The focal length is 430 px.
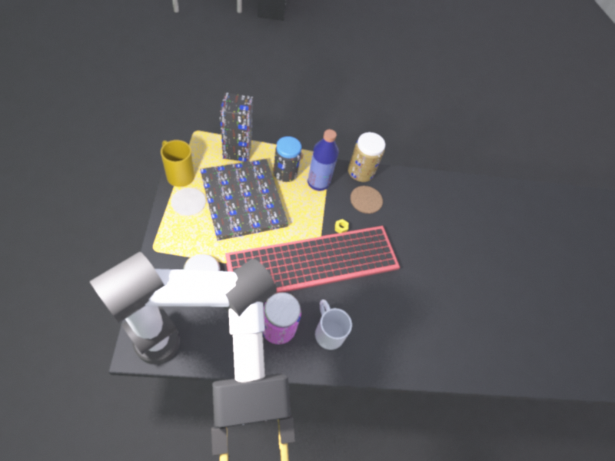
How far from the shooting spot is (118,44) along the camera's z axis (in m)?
2.394

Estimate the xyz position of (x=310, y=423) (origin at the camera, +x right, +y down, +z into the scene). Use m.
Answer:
(0.012, 0.680, 1.519)

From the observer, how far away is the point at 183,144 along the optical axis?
1137mm

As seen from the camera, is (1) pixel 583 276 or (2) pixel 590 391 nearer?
(2) pixel 590 391

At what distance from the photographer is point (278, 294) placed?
0.927m

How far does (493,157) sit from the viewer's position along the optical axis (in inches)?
91.46

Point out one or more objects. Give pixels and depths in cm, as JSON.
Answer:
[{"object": "coaster", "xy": [188, 201], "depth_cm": 115.8}, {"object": "keyboard", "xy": [321, 258], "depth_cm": 111.0}, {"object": "box", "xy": [243, 199], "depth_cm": 116.3}, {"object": "mug", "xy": [181, 169], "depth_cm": 112.2}]

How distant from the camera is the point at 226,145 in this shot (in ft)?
3.945

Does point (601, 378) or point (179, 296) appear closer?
point (179, 296)

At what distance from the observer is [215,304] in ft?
2.245

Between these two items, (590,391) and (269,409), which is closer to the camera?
(269,409)

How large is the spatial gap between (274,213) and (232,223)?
0.370 ft

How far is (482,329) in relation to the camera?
3.547ft

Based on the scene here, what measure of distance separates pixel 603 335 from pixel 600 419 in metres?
0.794

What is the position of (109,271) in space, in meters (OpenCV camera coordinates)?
(-0.282, 0.059, 0.615)

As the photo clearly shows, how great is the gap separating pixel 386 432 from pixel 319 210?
0.881 metres

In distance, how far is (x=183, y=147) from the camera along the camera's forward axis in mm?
1148

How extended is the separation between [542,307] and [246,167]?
88.2cm
